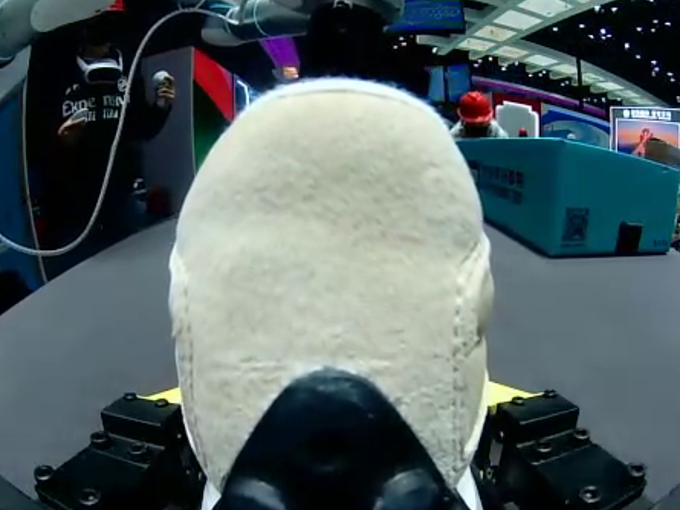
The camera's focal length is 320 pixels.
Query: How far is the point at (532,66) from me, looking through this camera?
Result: 498.0 centimeters
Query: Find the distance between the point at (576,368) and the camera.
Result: 14.4 centimeters
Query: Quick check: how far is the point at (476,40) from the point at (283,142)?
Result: 701.3 centimeters
